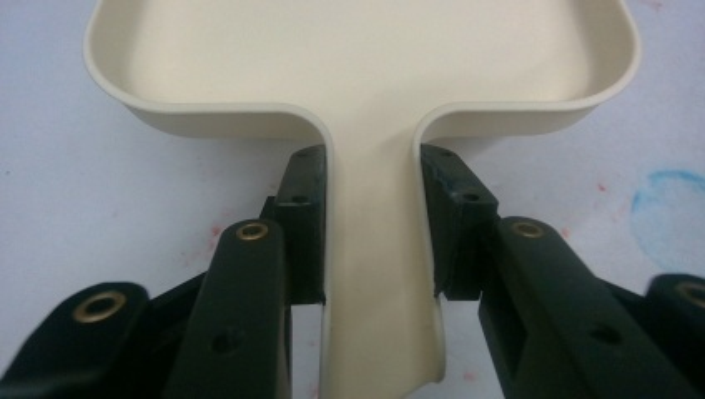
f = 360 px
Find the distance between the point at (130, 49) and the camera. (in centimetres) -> It's roughly 11.6 centimetres from the lens.
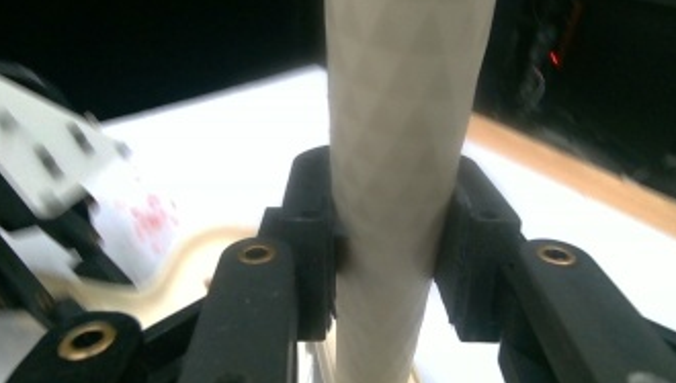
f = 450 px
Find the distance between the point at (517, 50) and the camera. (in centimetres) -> It's roughly 171.0 centimetres from the lens.
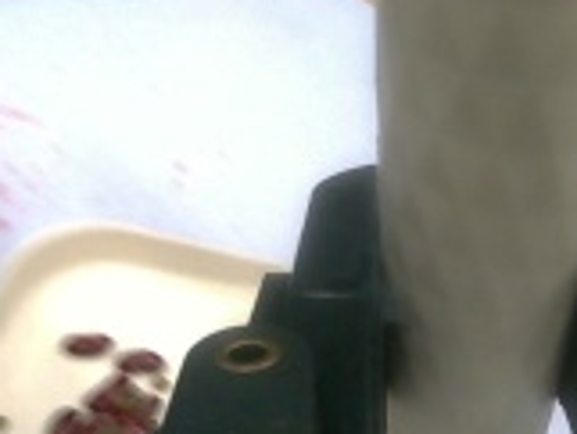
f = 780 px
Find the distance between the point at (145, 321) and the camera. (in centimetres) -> It's roughly 29.4 centimetres from the lens.
